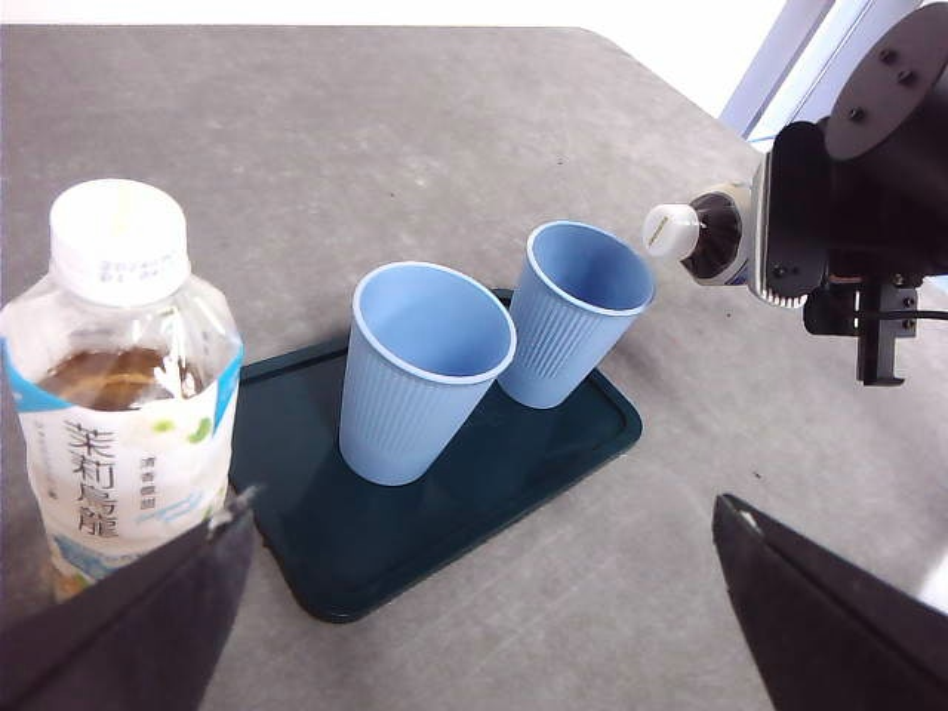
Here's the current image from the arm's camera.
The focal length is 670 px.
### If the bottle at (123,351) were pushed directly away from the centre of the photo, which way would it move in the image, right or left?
left

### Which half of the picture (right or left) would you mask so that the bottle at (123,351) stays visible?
right

